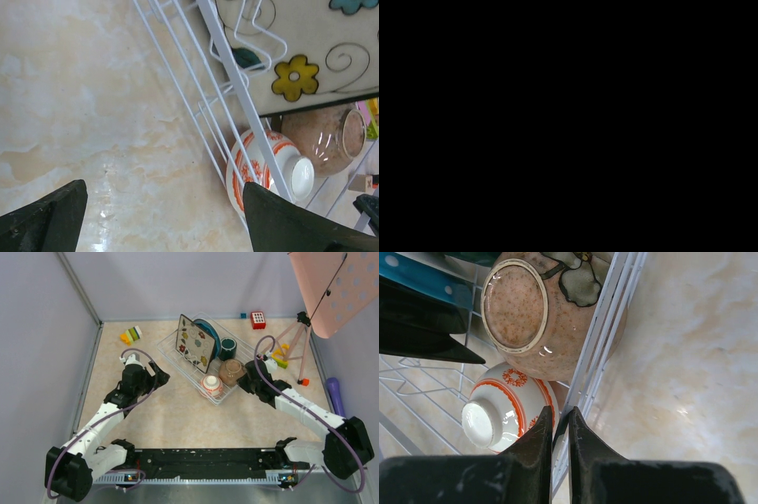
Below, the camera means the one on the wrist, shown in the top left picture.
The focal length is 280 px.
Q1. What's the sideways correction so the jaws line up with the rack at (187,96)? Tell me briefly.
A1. Taken left-right from the claw, the rack at (187,96) is located 1.1 in to the right.

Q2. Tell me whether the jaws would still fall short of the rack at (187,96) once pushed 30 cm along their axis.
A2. No

